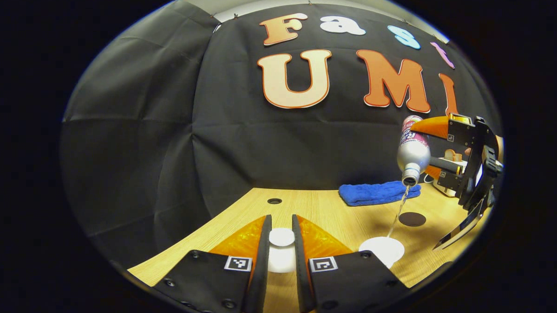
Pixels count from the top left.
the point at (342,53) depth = 45.1 centimeters
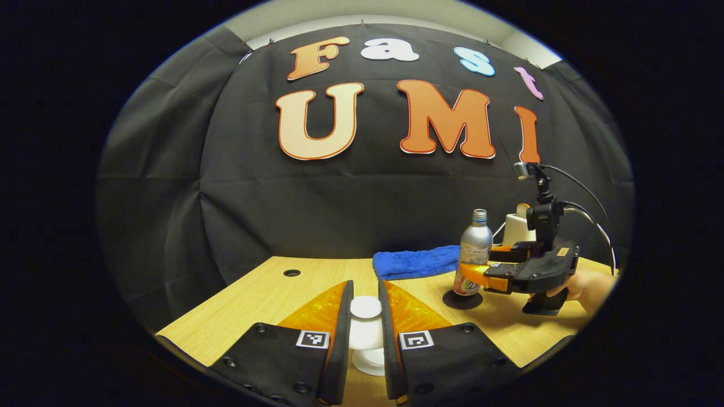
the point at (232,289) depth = 33.2 centimeters
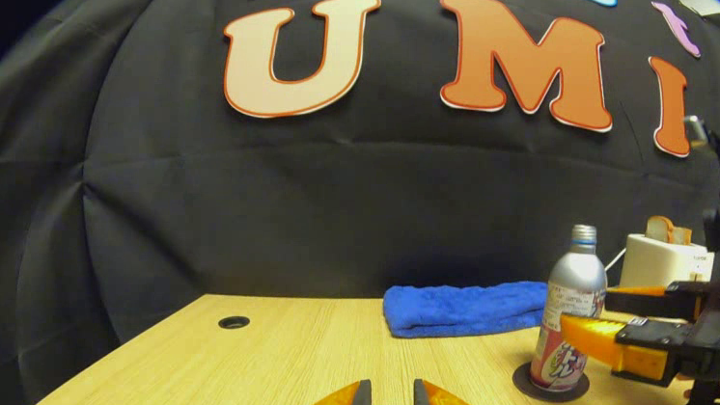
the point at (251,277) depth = 58.8 centimeters
